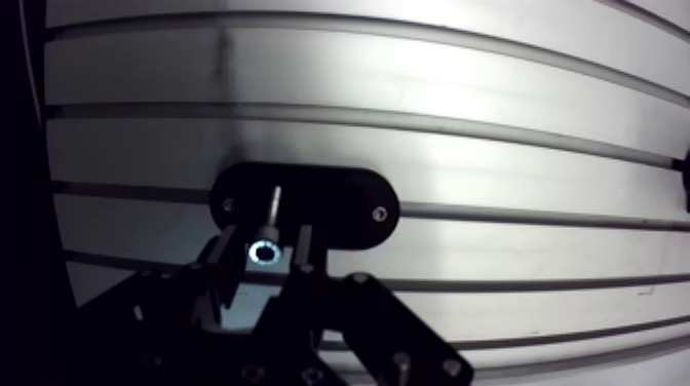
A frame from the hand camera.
1. Length of the straight line joining the spot at (535, 51) and the spot at (434, 221)? I need it in centimetres.
About 12.0 centimetres
2. What depth does the camera see the spot at (540, 75) at? I need it in centimetres.
About 20.0 centimetres
3. Would you say the spot at (346, 363) or the spot at (535, 51) is farther from the camera?
The spot at (346, 363)
4. Who's closer to the camera, the spot at (208, 89) or the spot at (434, 221)?
The spot at (208, 89)
5. What's the distance between the spot at (346, 363) and the spot at (658, 192)? I need it in centimetres.
About 26.8 centimetres
6. need distance the spot at (540, 75) to the spot at (436, 206)
I need it in centimetres.
About 10.1 centimetres
